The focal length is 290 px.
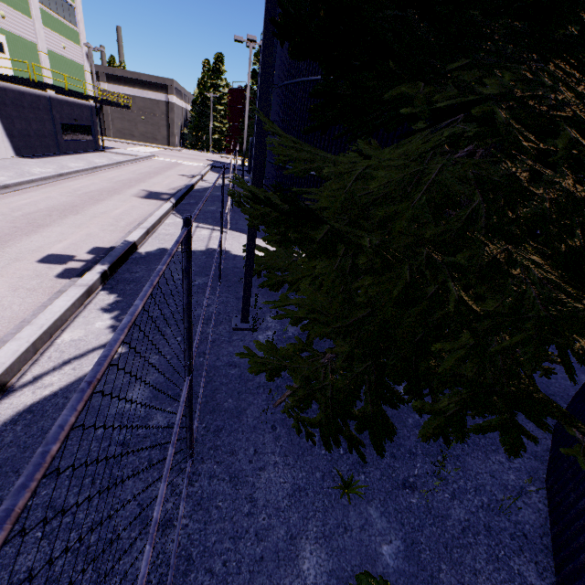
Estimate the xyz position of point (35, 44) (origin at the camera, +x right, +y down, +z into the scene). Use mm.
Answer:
(-20563, -19832, 23375)

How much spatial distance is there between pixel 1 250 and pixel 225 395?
870 centimetres

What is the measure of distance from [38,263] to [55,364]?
4.48m

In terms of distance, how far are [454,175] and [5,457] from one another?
6.84 metres

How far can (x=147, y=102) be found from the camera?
2064 inches

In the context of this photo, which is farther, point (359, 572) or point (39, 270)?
point (39, 270)

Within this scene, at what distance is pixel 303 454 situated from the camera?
13.4 ft

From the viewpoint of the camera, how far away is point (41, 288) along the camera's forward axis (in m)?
7.06

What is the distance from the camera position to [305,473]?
3.87m

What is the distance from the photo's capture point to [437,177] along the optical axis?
3.88 m

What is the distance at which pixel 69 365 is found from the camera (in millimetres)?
5328

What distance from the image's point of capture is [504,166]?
3.23 meters

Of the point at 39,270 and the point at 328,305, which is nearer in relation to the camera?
the point at 328,305

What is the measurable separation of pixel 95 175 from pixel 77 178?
2313 millimetres

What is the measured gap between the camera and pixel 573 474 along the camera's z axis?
12.2ft

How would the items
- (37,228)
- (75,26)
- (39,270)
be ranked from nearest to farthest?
1. (39,270)
2. (37,228)
3. (75,26)

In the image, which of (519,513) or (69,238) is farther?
(69,238)

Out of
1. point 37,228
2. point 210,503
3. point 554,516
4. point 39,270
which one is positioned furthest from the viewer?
point 37,228

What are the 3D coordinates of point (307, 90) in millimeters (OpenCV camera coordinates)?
(564, -7571, 10938)

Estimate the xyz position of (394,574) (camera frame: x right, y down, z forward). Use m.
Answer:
(1.06, 2.94, 3.05)

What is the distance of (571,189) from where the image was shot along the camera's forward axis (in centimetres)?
348

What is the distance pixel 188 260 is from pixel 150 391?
3166mm

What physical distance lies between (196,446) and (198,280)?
5.25m
